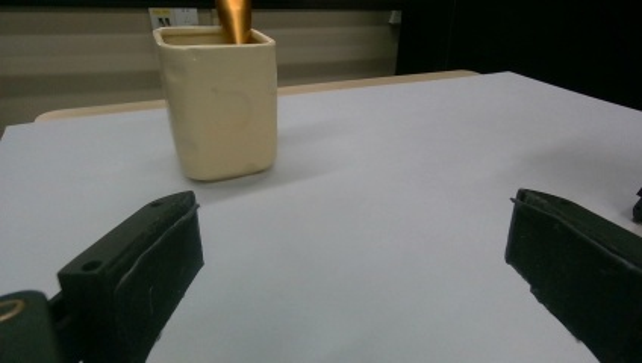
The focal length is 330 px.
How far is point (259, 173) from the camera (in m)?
0.295
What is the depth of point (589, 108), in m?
0.501
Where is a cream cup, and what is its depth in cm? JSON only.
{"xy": [215, 103], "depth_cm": 23.7}
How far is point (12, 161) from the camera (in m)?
0.289
